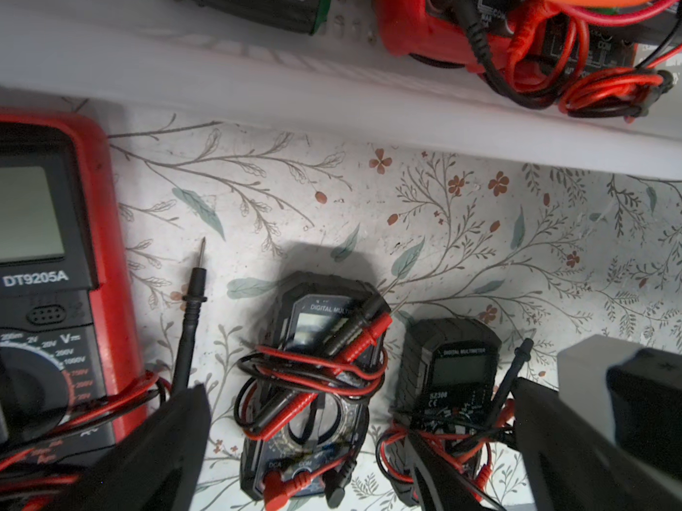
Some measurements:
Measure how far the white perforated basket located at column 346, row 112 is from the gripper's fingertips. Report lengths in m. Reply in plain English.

My estimate: 0.076 m.

